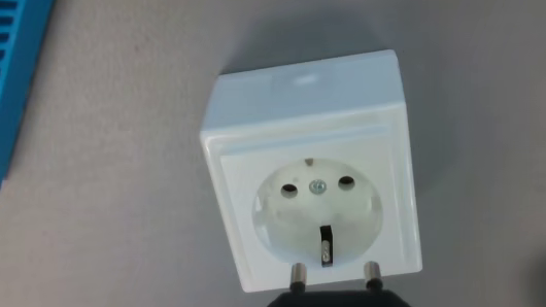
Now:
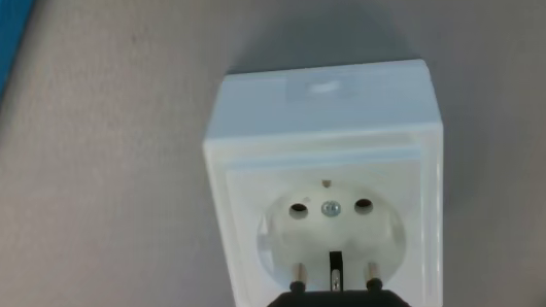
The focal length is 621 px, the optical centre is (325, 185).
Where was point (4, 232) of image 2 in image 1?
[32, 230]
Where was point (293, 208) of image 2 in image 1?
[284, 188]
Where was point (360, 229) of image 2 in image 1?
[345, 204]
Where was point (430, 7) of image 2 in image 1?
[395, 3]
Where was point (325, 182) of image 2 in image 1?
[307, 161]
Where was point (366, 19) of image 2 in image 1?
[339, 17]
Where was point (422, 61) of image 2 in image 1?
[392, 51]
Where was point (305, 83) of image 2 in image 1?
[288, 78]
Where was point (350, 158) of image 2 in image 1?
[328, 138]
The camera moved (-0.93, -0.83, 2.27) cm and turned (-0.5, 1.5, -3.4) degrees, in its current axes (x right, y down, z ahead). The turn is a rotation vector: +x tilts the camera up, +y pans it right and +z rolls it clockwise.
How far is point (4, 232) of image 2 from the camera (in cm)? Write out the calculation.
Match in image 1: (32, 230)
Lens distortion: small
With the camera's turn undone = (32, 230) rotated by (0.5, -1.5, 3.4) degrees = (10, 207)
Parallax in y = 207 − 232 = -25 px
Pixels from centre = 207 − 185 = 22 px
Depth = (focal length × move down − pixels from centre × move ahead) / parallax = (621 × (-0.83) − 22 × 2.27) / (-25) = (-515.43 − 49.94) / (-25) = -565.37 / (-25) = 22.6 cm
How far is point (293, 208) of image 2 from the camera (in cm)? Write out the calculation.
Match in image 1: (284, 188)
Lens distortion: small
With the camera's turn undone = (284, 188) rotated by (0.5, -1.5, 3.4) degrees = (268, 180)
Parallax in y = 180 − 208 = -28 px
Pixels from centre = 180 − 185 = -5 px
Depth = (focal length × move down − pixels from centre × move ahead) / parallax = (621 × (-0.83) − (-5) × 2.27) / (-28) = (-515.43 − (-11.35)) / (-28) = -504.08 / (-28) = 18.0 cm
